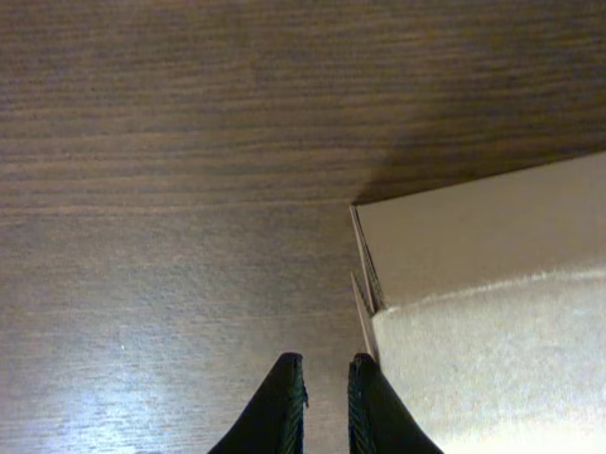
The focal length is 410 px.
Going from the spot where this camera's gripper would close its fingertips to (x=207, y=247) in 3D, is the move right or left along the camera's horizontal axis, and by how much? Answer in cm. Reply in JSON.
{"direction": "left", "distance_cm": 4.9}

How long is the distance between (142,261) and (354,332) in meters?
0.105

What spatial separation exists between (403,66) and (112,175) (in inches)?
5.25

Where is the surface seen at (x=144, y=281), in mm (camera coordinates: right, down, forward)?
(-74, 26, 197)

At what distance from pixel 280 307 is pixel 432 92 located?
0.117m

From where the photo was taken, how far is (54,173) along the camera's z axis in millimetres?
188

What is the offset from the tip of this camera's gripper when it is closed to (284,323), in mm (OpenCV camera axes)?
(-14, 12, 102)

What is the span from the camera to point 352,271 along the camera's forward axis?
188mm

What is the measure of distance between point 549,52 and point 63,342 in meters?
0.257

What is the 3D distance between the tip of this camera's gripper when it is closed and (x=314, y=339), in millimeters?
105

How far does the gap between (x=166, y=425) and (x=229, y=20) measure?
0.646 feet

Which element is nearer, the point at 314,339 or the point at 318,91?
the point at 318,91

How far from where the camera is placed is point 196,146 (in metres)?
0.180

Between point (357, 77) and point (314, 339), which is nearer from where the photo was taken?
point (357, 77)

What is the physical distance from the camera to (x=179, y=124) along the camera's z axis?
0.178 m

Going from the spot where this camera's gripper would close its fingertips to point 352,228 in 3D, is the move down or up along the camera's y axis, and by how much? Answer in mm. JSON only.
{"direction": "up", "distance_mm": 33}

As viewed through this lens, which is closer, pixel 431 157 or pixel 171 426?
pixel 431 157

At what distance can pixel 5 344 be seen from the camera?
211 mm

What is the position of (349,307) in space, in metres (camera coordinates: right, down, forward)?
(0.022, 0.038, 0.193)

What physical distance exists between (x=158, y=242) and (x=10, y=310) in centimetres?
8.3

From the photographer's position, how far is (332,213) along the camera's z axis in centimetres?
18.2

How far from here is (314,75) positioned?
169mm

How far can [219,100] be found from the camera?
6.87 inches

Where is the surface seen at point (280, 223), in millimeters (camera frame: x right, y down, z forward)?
(-10, -1, 185)

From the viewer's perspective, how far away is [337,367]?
7.91 inches
